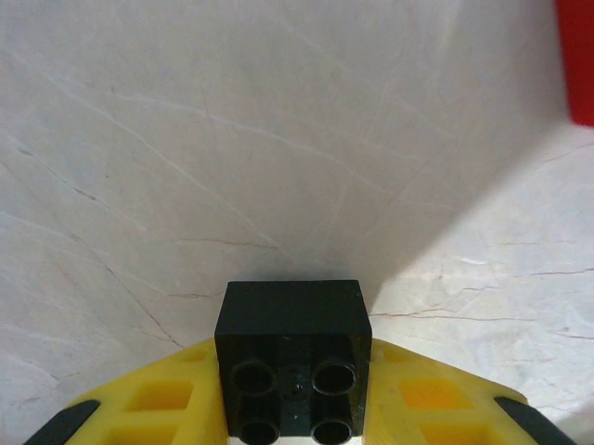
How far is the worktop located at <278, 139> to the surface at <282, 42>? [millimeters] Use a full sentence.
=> The direct distance between the worktop located at <278, 139> and the surface at <282, 42> works out to 20 millimeters.
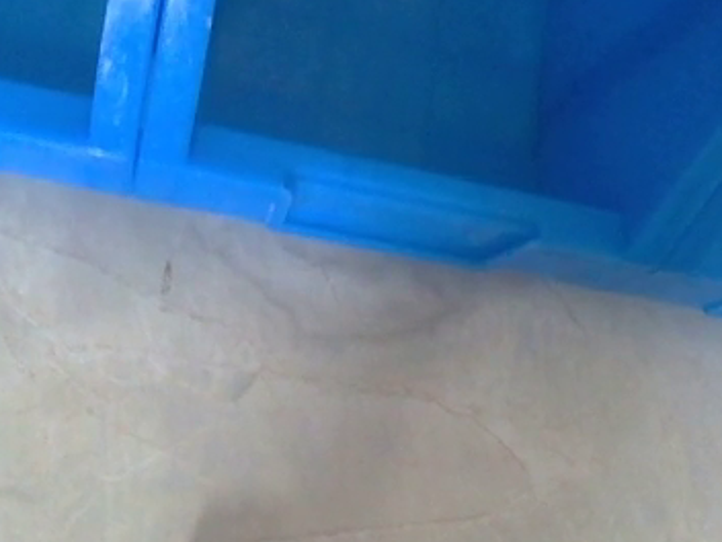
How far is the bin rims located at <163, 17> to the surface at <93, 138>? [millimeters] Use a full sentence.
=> The direct distance between the bin rims located at <163, 17> and the surface at <93, 138> works out to 37 millimeters.
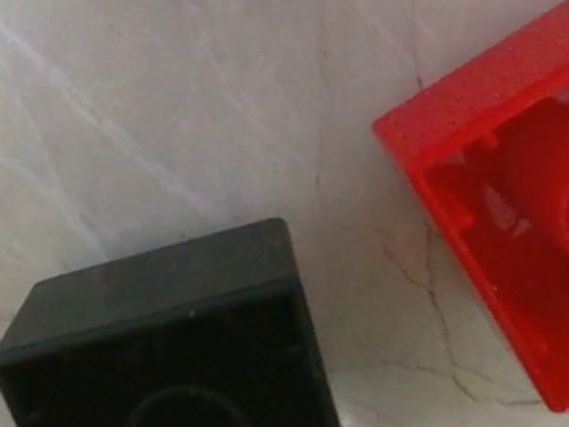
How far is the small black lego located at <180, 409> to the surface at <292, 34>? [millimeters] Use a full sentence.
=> The direct distance between the small black lego located at <180, 409> and the surface at <292, 34> works out to 43 millimeters.
